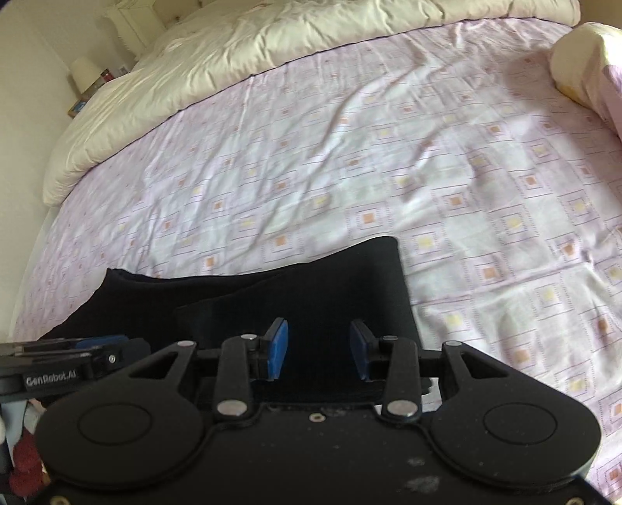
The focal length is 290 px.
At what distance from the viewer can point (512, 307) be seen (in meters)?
0.19

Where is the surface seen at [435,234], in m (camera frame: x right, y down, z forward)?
(0.103, -0.020, 0.239)

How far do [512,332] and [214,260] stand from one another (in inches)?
11.49

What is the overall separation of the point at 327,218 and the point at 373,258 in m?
0.07

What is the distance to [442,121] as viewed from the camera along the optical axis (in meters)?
0.30

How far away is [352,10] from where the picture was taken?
0.42m

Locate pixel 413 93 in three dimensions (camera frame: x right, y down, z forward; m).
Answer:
(0.133, -0.226, 0.341)

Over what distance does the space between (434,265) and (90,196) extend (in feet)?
2.41

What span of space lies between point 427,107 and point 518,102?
132mm

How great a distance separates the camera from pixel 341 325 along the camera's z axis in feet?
0.71

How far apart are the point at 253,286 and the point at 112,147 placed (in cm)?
64.2

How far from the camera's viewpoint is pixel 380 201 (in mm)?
273

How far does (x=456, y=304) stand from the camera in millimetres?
205

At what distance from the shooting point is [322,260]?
9.71 inches

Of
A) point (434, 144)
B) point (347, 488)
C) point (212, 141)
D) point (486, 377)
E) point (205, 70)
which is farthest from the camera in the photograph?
point (205, 70)

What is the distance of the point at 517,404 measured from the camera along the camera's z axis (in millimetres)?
49

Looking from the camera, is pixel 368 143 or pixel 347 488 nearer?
pixel 347 488

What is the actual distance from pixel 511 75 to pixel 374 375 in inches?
18.44

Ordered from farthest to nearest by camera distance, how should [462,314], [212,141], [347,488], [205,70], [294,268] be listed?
[205,70] → [212,141] → [294,268] → [462,314] → [347,488]

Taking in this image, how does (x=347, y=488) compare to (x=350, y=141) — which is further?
(x=350, y=141)

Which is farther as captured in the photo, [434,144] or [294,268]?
[434,144]

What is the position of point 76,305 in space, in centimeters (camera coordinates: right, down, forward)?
(-40.6, 8.2, 36.1)

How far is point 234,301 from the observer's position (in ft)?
0.83
